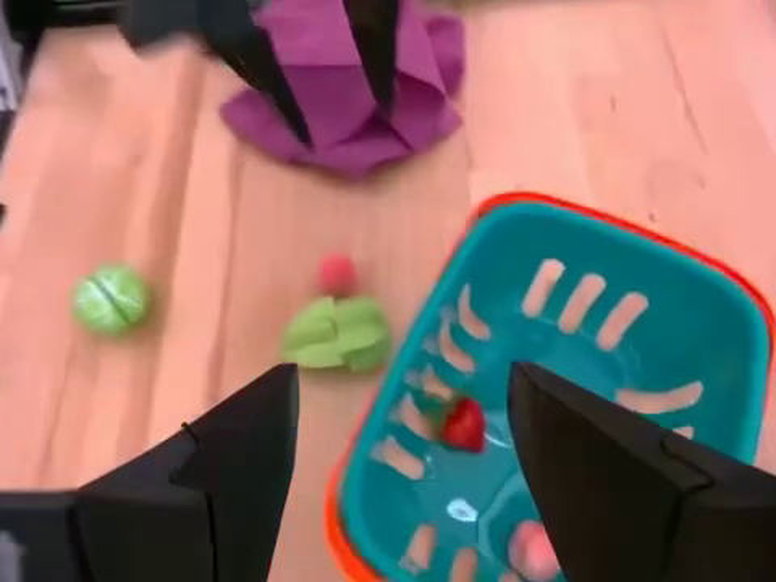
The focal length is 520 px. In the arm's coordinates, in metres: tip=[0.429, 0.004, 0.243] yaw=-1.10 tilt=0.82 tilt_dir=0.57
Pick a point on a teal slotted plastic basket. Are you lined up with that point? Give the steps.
Teal slotted plastic basket: at (569, 293)
Going straight down, the gripper lands at: (411, 496)
Error right in the image ≈ 0.111 m
Error up in the image ≈ 0.122 m
Image right, in the arm's axes = (cos(yaw), sin(yaw)) = (cos(-1.10), sin(-1.10)) = (0.454, -0.891)
Image up, in the arm's axes = (-sin(yaw), cos(yaw)) = (0.891, 0.454)
Move = error right * image right + error up * image up = 0.111 * (0.454, -0.891) + 0.122 * (0.891, 0.454) = (0.159, -0.044) m
Goal = tip + move = (0.429, 0.004) + (0.159, -0.044) = (0.588, -0.040) m
Distance to move = sqrt(0.159^2 + (-0.044)^2) = 0.165 m
Lined up (within 0.02 m)? 0.165 >= 0.02, so no
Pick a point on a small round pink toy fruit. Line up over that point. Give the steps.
Small round pink toy fruit: at (337, 277)
Going straight down, the gripper lands at: (411, 496)
Error right in the image ≈ -0.044 m
Error up in the image ≈ 0.145 m
Image right, in the arm's axes = (cos(yaw), sin(yaw)) = (cos(-1.10), sin(-1.10)) = (0.454, -0.891)
Image up, in the arm's axes = (-sin(yaw), cos(yaw)) = (0.891, 0.454)
Move = error right * image right + error up * image up = -0.044 * (0.454, -0.891) + 0.145 * (0.891, 0.454) = (0.109, 0.105) m
Goal = tip + move = (0.429, 0.004) + (0.109, 0.105) = (0.538, 0.109) m
Distance to move = sqrt(0.109^2 + 0.105^2) = 0.151 m
Lined up to begin with (within 0.02 m)? 0.151 >= 0.02, so no
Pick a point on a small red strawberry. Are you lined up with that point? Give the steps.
Small red strawberry: at (463, 435)
Going straight down, the gripper lands at: (411, 496)
Error right in the image ≈ 0.034 m
Error up in the image ≈ 0.033 m
Image right, in the arm's axes = (cos(yaw), sin(yaw)) = (cos(-1.10), sin(-1.10)) = (0.454, -0.891)
Image up, in the arm's axes = (-sin(yaw), cos(yaw)) = (0.891, 0.454)
Move = error right * image right + error up * image up = 0.034 * (0.454, -0.891) + 0.033 * (0.891, 0.454) = (0.045, -0.015) m
Goal = tip + move = (0.429, 0.004) + (0.045, -0.015) = (0.474, -0.011) m
Distance to move = sqrt(0.045^2 + (-0.015)^2) = 0.047 m
Lined up (within 0.02 m)? 0.047 >= 0.02, so no
